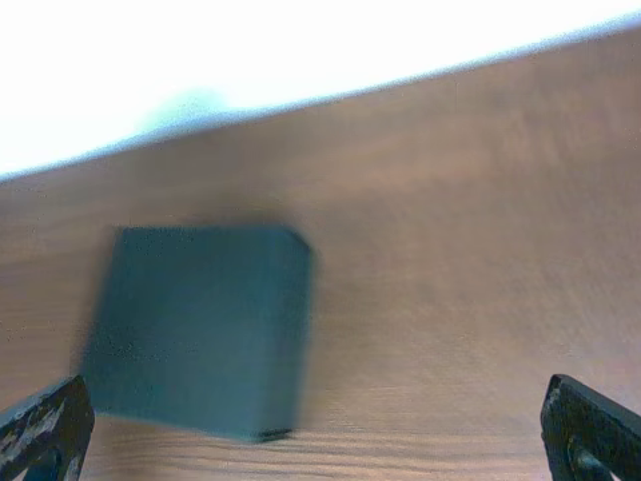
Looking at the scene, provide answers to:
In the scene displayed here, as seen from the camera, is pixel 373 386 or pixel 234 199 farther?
pixel 234 199

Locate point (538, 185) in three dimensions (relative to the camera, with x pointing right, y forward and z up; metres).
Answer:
(0.214, 0.422, 0.054)

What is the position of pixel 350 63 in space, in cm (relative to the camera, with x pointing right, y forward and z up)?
(3.4, 49.0, 20.1)

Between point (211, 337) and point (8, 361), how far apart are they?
0.36 meters

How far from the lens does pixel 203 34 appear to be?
444 millimetres

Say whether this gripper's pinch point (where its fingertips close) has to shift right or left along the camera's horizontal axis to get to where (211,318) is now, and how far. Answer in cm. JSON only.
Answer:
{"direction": "left", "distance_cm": 9.7}

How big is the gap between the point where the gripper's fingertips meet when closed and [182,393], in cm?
31.4

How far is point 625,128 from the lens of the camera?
415 mm

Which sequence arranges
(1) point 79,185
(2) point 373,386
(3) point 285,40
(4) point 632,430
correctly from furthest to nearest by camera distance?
(1) point 79,185 → (3) point 285,40 → (2) point 373,386 → (4) point 632,430

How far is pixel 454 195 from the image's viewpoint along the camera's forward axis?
44.5 cm

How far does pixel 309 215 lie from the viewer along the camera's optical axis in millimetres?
490

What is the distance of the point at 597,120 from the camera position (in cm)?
42.5

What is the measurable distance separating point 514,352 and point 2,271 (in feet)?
2.20

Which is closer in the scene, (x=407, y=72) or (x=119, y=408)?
(x=119, y=408)

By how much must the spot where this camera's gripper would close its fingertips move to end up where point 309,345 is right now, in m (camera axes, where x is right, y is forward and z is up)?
(-0.011, 0.346, -0.072)

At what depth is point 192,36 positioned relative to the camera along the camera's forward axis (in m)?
0.45

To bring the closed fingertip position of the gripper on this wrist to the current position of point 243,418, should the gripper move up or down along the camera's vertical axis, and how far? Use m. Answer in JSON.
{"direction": "down", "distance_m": 0.108}

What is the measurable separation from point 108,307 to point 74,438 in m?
0.38

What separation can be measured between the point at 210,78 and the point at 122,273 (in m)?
0.24

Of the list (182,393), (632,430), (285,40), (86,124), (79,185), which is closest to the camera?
(632,430)

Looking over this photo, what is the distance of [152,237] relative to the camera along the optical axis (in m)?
0.44

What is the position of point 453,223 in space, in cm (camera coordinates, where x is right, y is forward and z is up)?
(13.4, 43.6, 1.7)

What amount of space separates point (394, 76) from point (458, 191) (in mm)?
168

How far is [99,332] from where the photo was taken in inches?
16.49

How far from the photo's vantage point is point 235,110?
0.56 m

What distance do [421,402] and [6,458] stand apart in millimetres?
372

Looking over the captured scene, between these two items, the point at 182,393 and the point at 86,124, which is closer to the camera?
the point at 182,393
